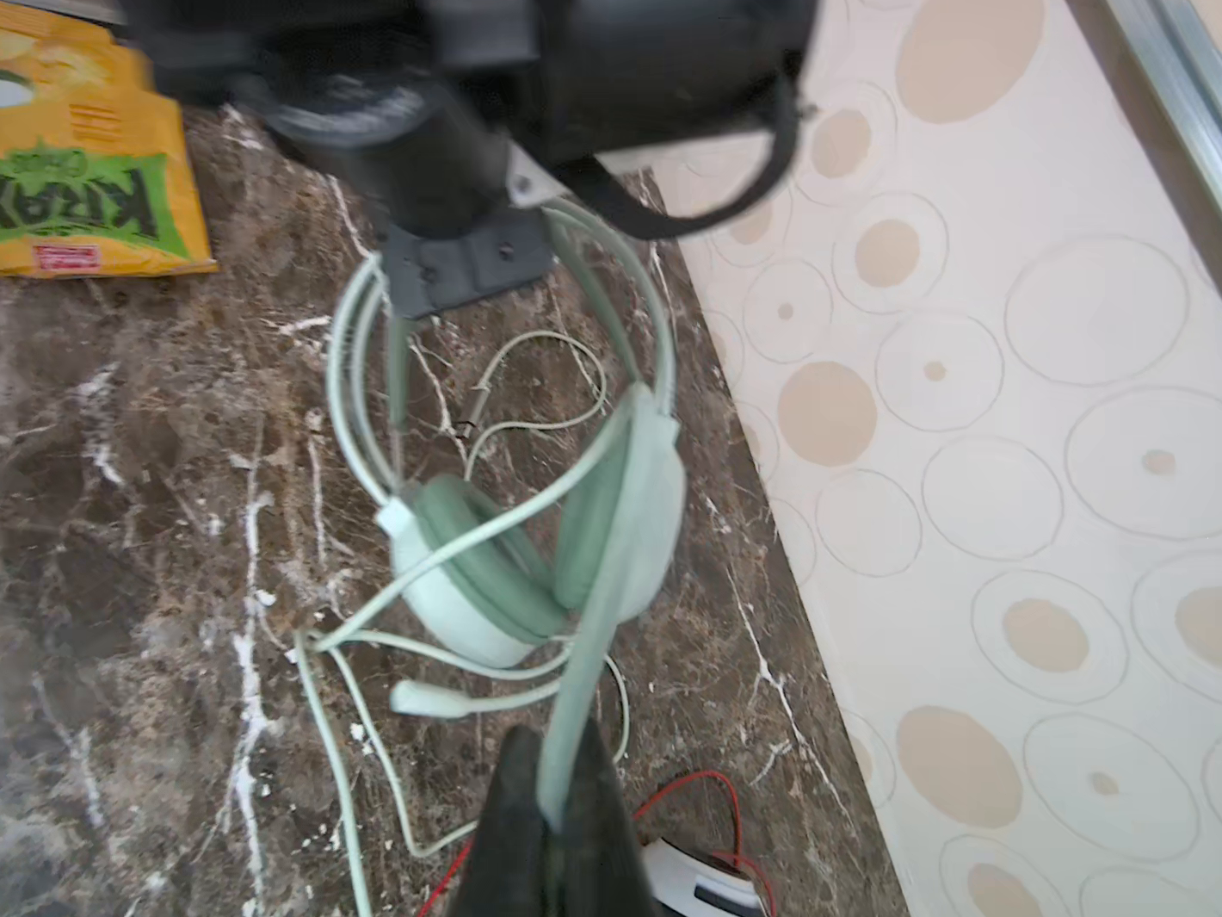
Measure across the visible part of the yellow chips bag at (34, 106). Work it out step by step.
Physical size ≈ 17.5 cm
Edges: (32, 9), (40, 275)
Size in the image = √((40 − 32)² + (275 − 9)²) = 266 px
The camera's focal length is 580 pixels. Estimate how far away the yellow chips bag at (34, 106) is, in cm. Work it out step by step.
Distance from the camera = focal length × physical size ÷ size in the image = 580 × 17.5 ÷ 266 = 38.2 cm
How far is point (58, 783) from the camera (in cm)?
30.1
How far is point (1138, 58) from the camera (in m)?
0.38
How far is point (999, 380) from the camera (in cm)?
48.8
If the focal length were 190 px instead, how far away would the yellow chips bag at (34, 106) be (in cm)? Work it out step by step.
Distance from the camera = focal length × physical size ÷ size in the image = 190 × 17.5 ÷ 266 = 12.5 cm
